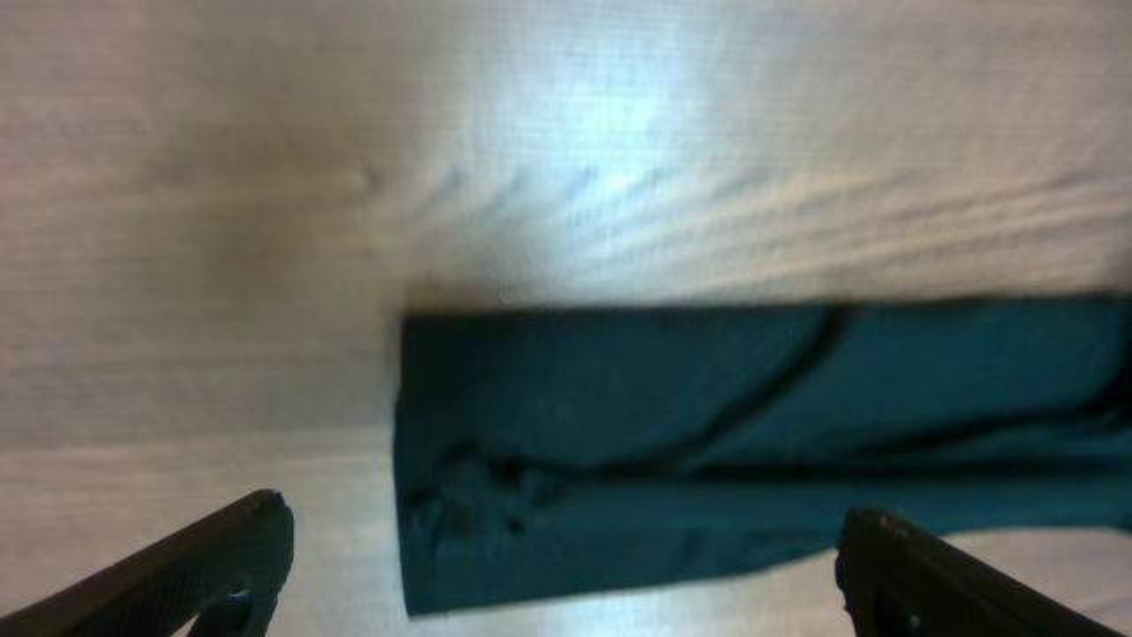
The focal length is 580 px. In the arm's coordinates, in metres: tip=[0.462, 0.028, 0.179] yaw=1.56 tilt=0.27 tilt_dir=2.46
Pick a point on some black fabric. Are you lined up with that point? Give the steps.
Black fabric: pixel (642, 448)
Where the gripper would land: (500, 298)
Offset right in the image ~ 0.070 m
Offset up in the image ~ -0.077 m
Image right, in the arm's axes = (cos(yaw), sin(yaw)) = (cos(1.56), sin(1.56)) = (0.011, 1.000)
Image up, in the arm's axes = (-sin(yaw), cos(yaw)) = (-1.000, 0.011)
Move = offset right * image right + offset up * image up = 0.070 * (0.011, 1.000) + (-0.077) * (-1.000, 0.011) = (0.078, 0.069) m
Target = tip + move = (0.462, 0.028) + (0.078, 0.069) = (0.540, 0.097) m
Length of the move = sqrt(0.078**2 + 0.069**2) = 0.104 m
Lined up (within 0.02 m)? 0.104 >= 0.02, so no
